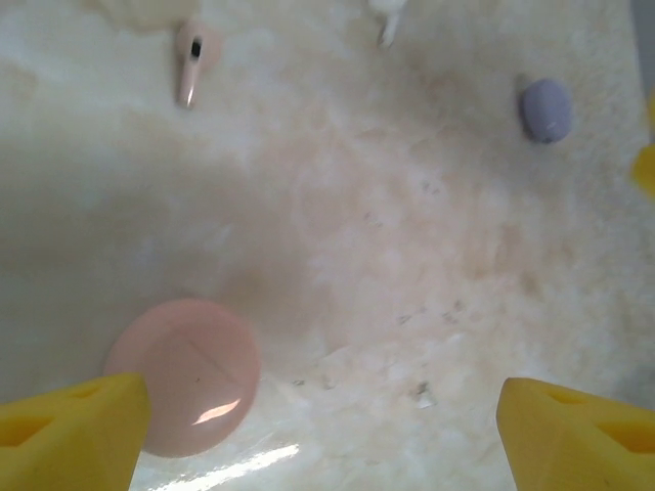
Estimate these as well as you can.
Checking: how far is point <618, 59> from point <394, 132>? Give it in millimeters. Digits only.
414
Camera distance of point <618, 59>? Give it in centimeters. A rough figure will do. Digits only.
46
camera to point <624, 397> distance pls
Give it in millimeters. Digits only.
361
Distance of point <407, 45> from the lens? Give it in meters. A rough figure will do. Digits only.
0.24
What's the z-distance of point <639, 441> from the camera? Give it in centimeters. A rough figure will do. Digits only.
7
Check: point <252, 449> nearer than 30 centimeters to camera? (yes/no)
yes
